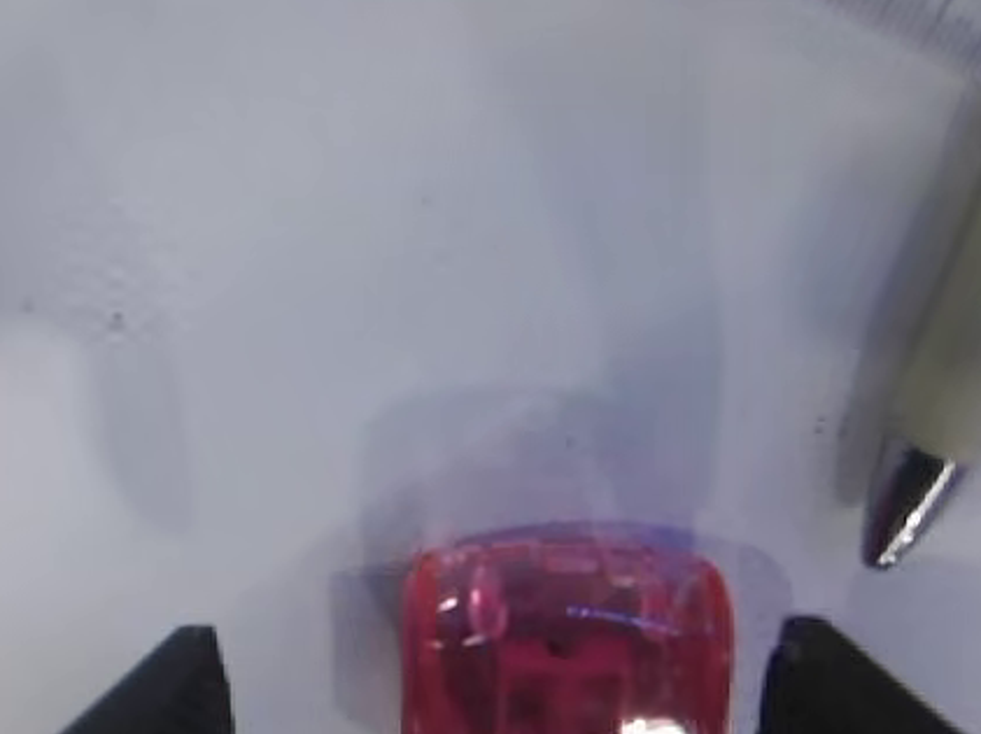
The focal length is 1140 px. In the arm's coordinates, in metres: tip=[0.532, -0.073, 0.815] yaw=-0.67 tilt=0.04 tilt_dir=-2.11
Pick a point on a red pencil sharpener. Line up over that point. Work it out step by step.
Red pencil sharpener: pixel (569, 704)
Where the gripper would land: (489, 628)
Error right in the image ≈ 0.009 m
Error up in the image ≈ -0.010 m
Image right, in the arm's axes = (cos(yaw), sin(yaw)) = (cos(-0.67), sin(-0.67)) = (0.784, -0.621)
Image up, in the arm's axes = (-sin(yaw), cos(yaw)) = (0.621, 0.784)
Move = error right × image right + error up × image up = 0.009 × (0.784, -0.621) + (-0.010) × (0.621, 0.784) = (0.001, -0.013) m
New position = tip + move = (0.532, -0.073) + (0.001, -0.013) = (0.533, -0.086) m
Distance to move = √(0.001² + (-0.013)²) = 0.013 m
Lined up before the move (within 0.02 m)? 0.013 < 0.02, so yes
